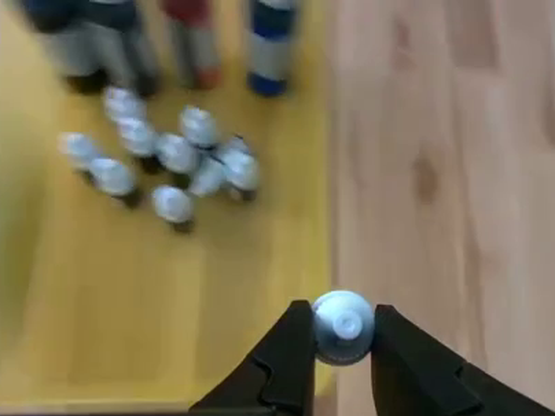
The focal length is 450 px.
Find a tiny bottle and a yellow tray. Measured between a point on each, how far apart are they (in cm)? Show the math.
Tiny bottle: at (121, 40), depth ≈ 25.5 cm
Yellow tray: at (96, 308), depth ≈ 26.8 cm
Offset in the image plane ≈ 15.8 cm
Depth offset = 26.8 - 25.5 = 1.3 cm
Distance = √(offset in the image plane² + depth offset²) = √(15.8² + 1.3²) = 15.9 cm
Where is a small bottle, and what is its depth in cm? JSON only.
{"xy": [54, 19], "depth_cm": 24.1}
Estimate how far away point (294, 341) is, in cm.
8.3
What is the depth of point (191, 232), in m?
0.288
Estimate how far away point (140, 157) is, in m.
0.270
